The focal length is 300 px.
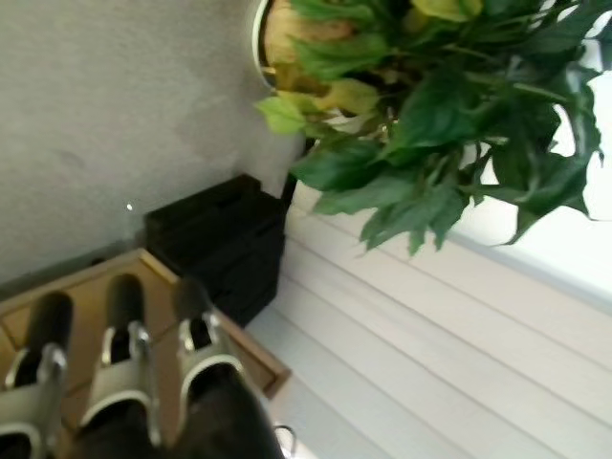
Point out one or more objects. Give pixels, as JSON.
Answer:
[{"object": "green potted plant", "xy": [431, 115]}, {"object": "black box", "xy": [215, 250]}]

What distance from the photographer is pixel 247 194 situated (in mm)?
561
